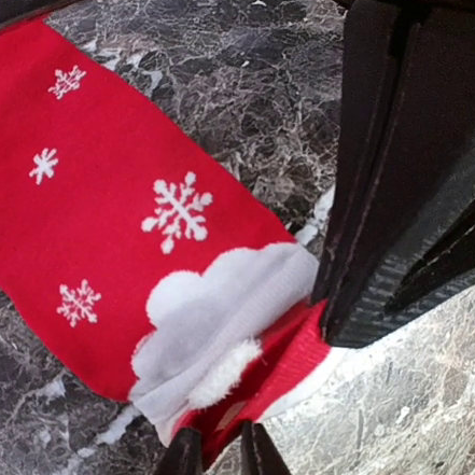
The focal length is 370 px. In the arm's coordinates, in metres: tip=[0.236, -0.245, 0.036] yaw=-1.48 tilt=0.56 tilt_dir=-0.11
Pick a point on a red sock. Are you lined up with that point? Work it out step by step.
Red sock: pixel (143, 264)
Spot straight below the gripper: (220, 436)
Offset right in the picture ≈ -0.021 m
Offset up in the picture ≈ 0.049 m
Picture right, in the arm's axes = (cos(yaw), sin(yaw)) = (cos(-1.48), sin(-1.48)) = (0.091, -0.996)
Picture up, in the arm's axes = (-sin(yaw), cos(yaw)) = (0.996, 0.091)
Move = offset right * picture right + offset up * picture up = -0.021 * (0.091, -0.996) + 0.049 * (0.996, 0.091) = (0.047, 0.025) m
New position = tip + move = (0.236, -0.245) + (0.047, 0.025) = (0.283, -0.220) m
Distance to move = sqrt(0.047^2 + 0.025^2) = 0.053 m
Lined up (within 0.02 m)? 0.053 >= 0.02, so no
